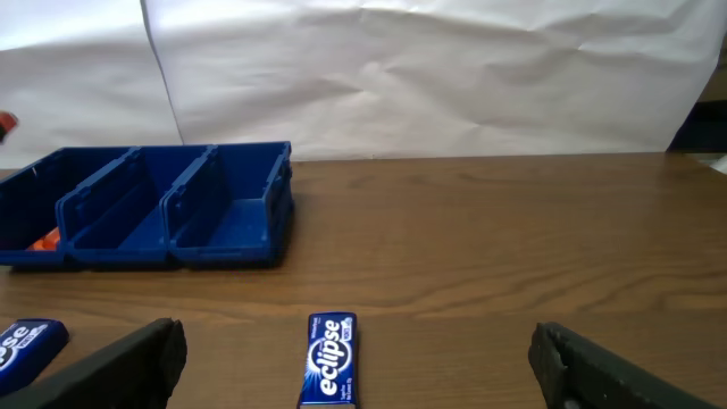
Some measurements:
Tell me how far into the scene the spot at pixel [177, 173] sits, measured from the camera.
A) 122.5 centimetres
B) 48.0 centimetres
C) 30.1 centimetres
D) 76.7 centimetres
B
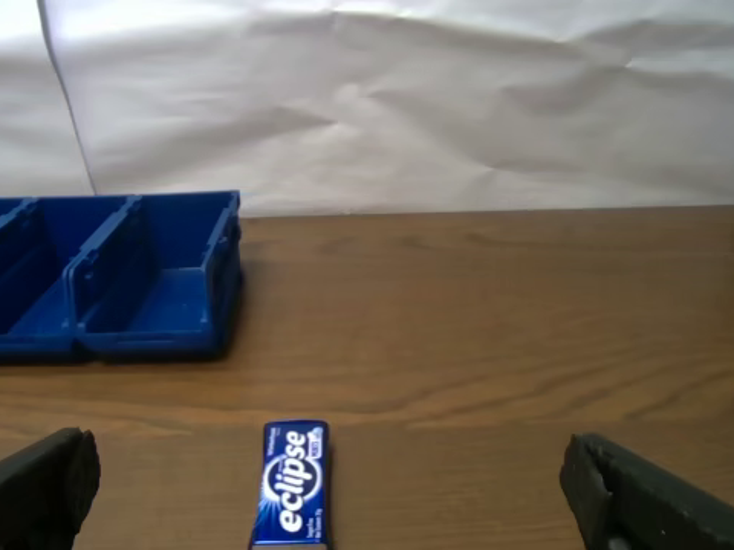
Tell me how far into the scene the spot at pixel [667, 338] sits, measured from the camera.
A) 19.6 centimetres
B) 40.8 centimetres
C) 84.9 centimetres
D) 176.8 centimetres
B
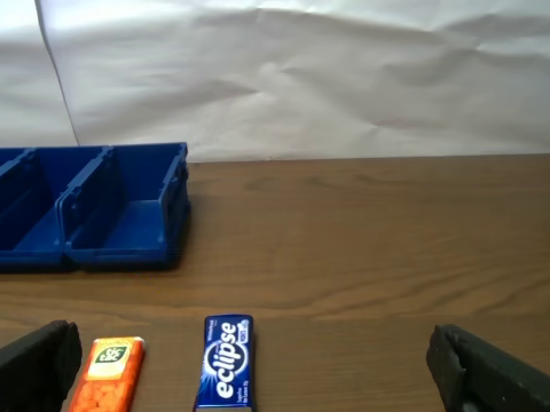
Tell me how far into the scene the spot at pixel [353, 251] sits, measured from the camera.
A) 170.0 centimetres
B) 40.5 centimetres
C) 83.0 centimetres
B
